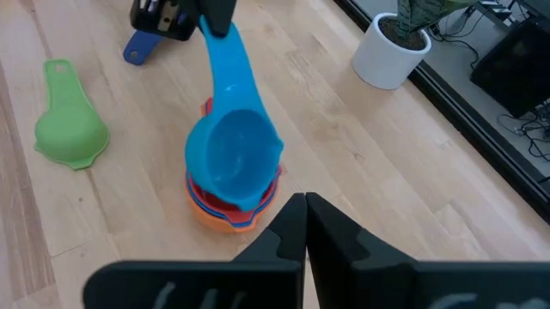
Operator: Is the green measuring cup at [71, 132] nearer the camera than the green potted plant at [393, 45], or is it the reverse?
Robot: The green measuring cup is nearer the lens.
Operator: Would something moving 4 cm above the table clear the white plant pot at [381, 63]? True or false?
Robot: false
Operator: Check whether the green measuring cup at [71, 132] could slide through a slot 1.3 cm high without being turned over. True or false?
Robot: false
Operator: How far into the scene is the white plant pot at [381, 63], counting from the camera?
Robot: Roughly 41.2 cm from the viewpoint.
